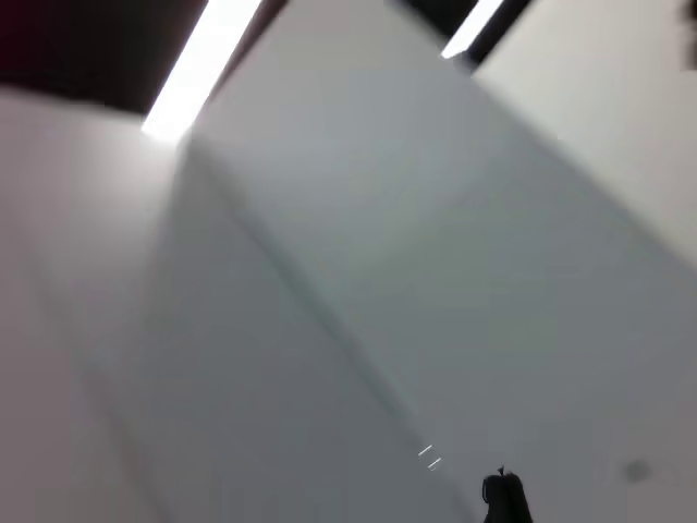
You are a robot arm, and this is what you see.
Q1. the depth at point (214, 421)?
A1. Approximately 65.2 cm

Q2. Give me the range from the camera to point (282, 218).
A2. Approximately 101.4 cm

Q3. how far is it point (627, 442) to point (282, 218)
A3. Approximately 55.8 cm

